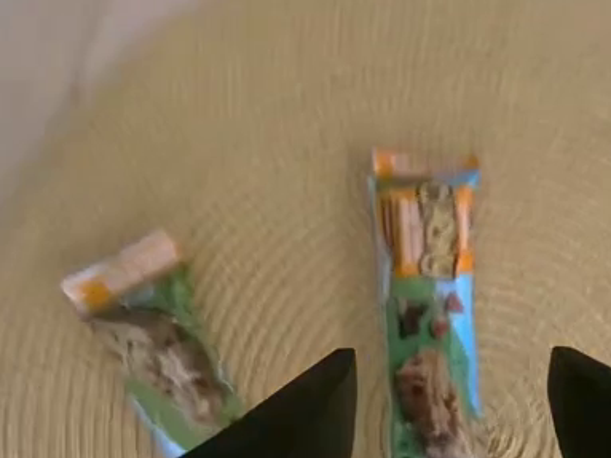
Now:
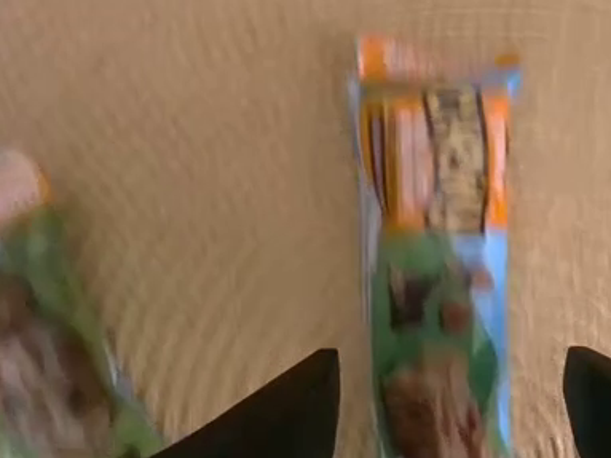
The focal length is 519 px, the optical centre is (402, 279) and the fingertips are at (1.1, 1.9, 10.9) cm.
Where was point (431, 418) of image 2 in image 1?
[425, 394]
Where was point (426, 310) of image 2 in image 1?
[421, 326]
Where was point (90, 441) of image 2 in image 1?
[212, 413]
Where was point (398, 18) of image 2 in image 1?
[398, 137]
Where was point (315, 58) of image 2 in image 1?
[345, 163]
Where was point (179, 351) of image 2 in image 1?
[259, 356]
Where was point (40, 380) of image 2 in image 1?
[185, 375]
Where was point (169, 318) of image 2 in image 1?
[252, 334]
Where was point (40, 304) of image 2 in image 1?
[181, 327]
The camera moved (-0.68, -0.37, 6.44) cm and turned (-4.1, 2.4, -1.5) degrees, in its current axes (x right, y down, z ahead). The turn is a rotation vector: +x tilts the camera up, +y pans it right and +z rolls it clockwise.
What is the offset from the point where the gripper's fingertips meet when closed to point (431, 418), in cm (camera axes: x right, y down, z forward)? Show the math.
Same point in image 1: (425, 394)
Lens distortion: small
With the camera's turn undone = (425, 394) rotated by (4.1, -2.4, 1.5) degrees = (401, 356)
Shift in y = 356 - 418 = -62 px
Pixels from centre = 356 - 279 = 77 px
Depth = (focal length · move down - pixels from centre · move ahead) / shift = (519 · (-0.37) - 77 · 6.44) / (-62) = (-192.03 - 495.88) / (-62) = -687.91 / (-62) = 11.1 cm
Right of the camera = (x - centre x) · depth / focal length = (431 - 402) · 11.1 / 519 = 0.6 cm
Down from the camera = (y - centre y) · depth / focal length = (418 - 279) · 11.1 / 519 = 3.0 cm
From the fingertips = (right, down, depth) - fingertips = (0.6, 3.0, 11.1) - (1.1, 1.9, 10.9) = (-0.5, 1.1, 0.2) cm
Between the fingers? maybe
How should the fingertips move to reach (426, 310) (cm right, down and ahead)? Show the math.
Same point in image 1: (421, 326)
Lens distortion: small
With the camera's turn undone = (421, 326) rotated by (4.1, -2.4, 1.5) degrees = (398, 289)
Shift in x = 398 - 426 = -28 px
Pixels from centre = 398 - 402 = -4 px
Depth = (focal length · move right - pixels from centre · move ahead) / shift = (519 · (-0.68) - (-4) · 6.44) / (-28) = (-352.92 - (-25.76)) / (-28) = -327.16 / (-28) = 11.7 cm
Right of the camera = (x - centre x) · depth / focal length = (426 - 402) · 11.7 / 519 = 0.5 cm
Down from the camera = (y - centre y) · depth / focal length = (310 - 279) · 11.7 / 519 = 0.7 cm
From the fingertips = (right, down, depth) - fingertips = (0.5, 0.7, 11.7) - (1.1, 1.9, 10.9) = (-0.6, -1.2, 0.8) cm
Between the fingers? maybe
